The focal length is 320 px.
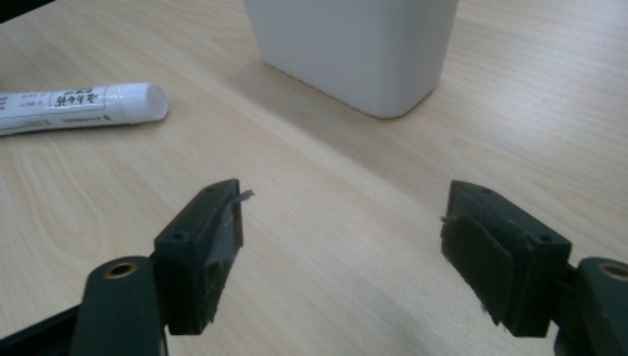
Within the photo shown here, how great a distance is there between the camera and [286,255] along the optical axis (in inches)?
6.66

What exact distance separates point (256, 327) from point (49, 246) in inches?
5.52

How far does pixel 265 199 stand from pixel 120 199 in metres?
0.10

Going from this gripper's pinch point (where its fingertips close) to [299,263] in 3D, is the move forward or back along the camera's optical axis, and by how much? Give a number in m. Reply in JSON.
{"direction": "forward", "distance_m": 0.054}

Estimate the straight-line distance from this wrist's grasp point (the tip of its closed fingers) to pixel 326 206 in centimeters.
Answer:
7.2

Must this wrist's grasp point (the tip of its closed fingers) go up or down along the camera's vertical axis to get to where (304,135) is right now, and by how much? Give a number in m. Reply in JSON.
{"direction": "up", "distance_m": 0.035}

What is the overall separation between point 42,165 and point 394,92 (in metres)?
0.25

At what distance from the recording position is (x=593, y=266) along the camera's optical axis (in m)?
0.06

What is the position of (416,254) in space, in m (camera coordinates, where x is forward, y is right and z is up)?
(0.161, 0.052, -0.038)

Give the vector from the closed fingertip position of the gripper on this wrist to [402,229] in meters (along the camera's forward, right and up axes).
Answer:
(0.057, 0.038, -0.021)

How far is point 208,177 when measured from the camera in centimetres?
20.7

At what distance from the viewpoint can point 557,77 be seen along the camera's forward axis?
0.22 metres

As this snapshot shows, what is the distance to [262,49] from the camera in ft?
0.85

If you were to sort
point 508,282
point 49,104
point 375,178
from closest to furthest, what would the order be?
point 508,282 < point 375,178 < point 49,104

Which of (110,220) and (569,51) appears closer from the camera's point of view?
(110,220)

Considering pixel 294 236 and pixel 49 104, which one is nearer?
pixel 294 236

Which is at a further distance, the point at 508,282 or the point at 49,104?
the point at 49,104

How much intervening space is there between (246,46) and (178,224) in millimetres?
259

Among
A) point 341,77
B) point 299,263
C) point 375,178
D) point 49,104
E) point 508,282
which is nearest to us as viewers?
point 508,282

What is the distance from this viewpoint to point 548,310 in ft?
0.23

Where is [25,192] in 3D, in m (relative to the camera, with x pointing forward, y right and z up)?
(0.220, -0.198, -0.010)

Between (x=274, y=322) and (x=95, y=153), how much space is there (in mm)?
185

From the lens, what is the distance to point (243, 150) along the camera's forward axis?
21.8cm

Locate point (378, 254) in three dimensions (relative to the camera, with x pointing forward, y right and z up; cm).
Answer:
(16.4, 3.3, -3.9)

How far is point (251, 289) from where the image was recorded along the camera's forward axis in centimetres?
16.1

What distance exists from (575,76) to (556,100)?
0.03m

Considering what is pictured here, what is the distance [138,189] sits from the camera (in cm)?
20.9
